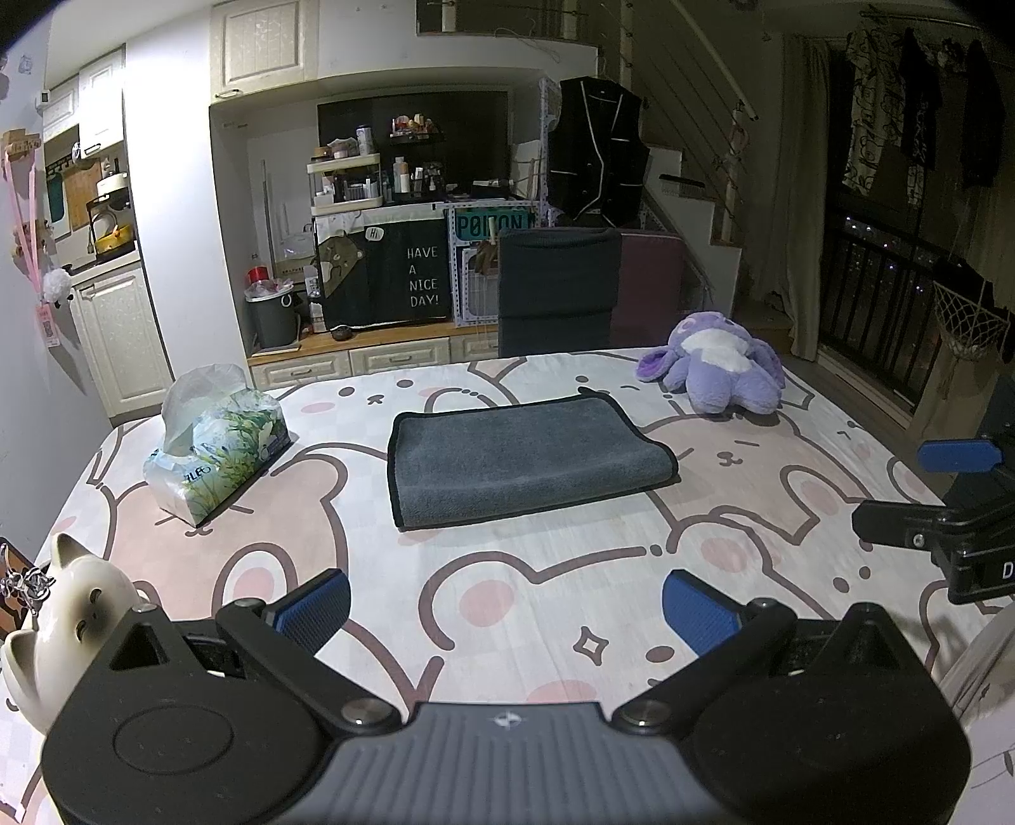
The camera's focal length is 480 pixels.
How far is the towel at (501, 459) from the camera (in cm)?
55.2
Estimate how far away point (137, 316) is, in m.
1.698
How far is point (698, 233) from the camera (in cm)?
211.7
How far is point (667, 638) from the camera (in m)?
0.349
